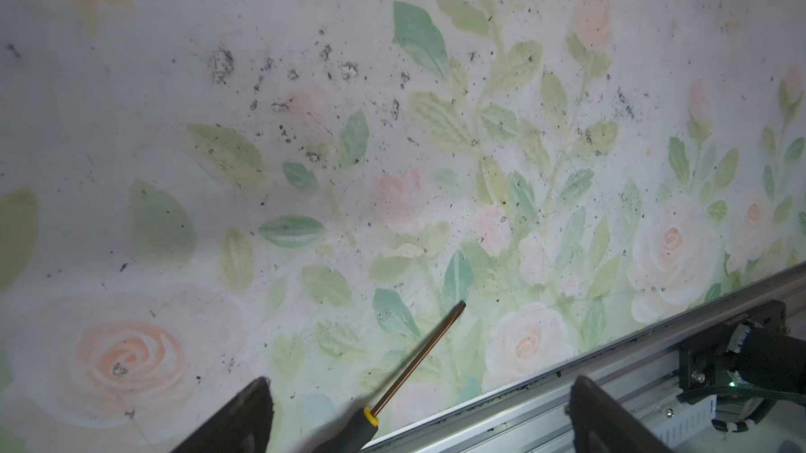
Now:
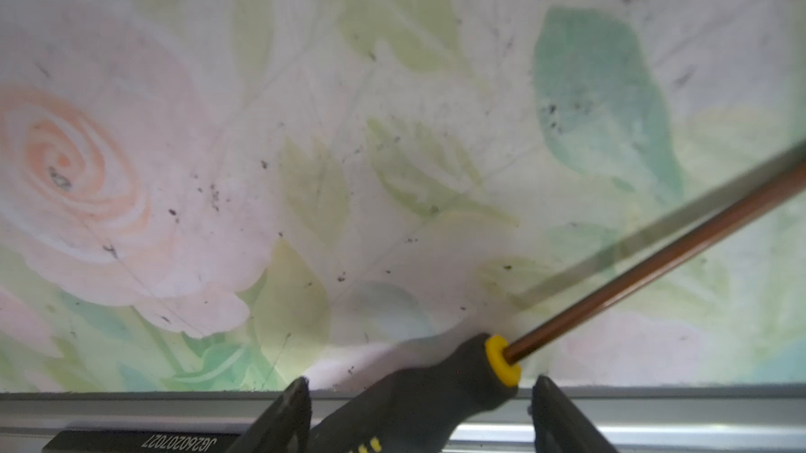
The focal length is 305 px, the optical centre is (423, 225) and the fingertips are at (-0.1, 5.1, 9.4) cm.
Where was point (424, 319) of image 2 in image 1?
[333, 410]
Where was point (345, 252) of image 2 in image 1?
[297, 381]
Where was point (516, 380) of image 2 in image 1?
[377, 424]
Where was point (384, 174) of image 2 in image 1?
[321, 342]
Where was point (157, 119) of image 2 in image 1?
[213, 330]
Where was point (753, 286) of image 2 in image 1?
[447, 363]
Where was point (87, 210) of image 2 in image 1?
[128, 387]
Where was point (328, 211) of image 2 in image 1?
[293, 362]
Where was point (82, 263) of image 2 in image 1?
[94, 430]
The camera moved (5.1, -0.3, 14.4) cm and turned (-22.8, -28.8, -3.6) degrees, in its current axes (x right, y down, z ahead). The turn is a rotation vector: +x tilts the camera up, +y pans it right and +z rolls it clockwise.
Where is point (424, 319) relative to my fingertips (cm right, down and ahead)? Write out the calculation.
Match in image 1: (333, 410)
Lens distortion: small
With the camera's turn undone = (333, 410) rotated by (22.8, 28.8, 3.6) degrees = (487, 266)
Shift in x = 487 − 424 = 63 px
Pixels from centre = 487 − 423 = 64 px
Depth = (focal length × move right − pixels from centre × move ahead) ÷ shift = (305 × 5.1 − 64 × 14.4) ÷ 63 = (1555.5 − 921.6) ÷ 63 = 633.9 ÷ 63 = 10.1 cm
Right of the camera ≈ 0.0 cm
Down from the camera ≈ 2.9 cm
Offset = (right, down, depth) − fingertips = (0.0, 2.9, 10.1) − (-0.1, 5.1, 9.4) = (0.1, -2.2, 0.7) cm
Between the fingers? no
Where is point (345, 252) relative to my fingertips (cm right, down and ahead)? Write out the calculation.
Match in image 1: (297, 381)
Lens distortion: small
With the camera's turn undone = (297, 381) rotated by (22.8, 28.8, 3.6) degrees = (458, 238)
Shift in x = 458 − 345 = 113 px
Pixels from centre = 458 − 423 = 35 px
Depth = (focal length × move right − pixels from centre × move ahead) ÷ shift = (305 × 5.1 − 35 × 14.4) ÷ 113 = (1555.5 − 504) ÷ 113 = 1051.5 ÷ 113 = 9.3 cm
Right of the camera = (x − centre x) × depth ÷ focal length = (345 − 423) × 9.3 ÷ 305 = -2.4 cm
Down from the camera = (y − centre y) × depth ÷ focal length = (252 − 225) × 9.3 ÷ 305 = 0.8 cm
Offset = (right, down, depth) − fingertips = (-2.4, 0.8, 9.3) − (-0.1, 5.1, 9.4) = (-2.3, -4.3, -0.1) cm
Between the fingers? no
